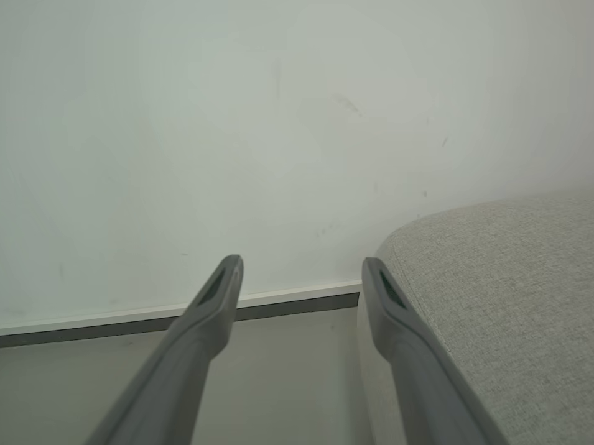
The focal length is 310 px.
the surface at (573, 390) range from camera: 136mm
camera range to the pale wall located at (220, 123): 518mm
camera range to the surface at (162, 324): 718mm
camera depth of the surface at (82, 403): 579mm
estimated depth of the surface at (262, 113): 510mm
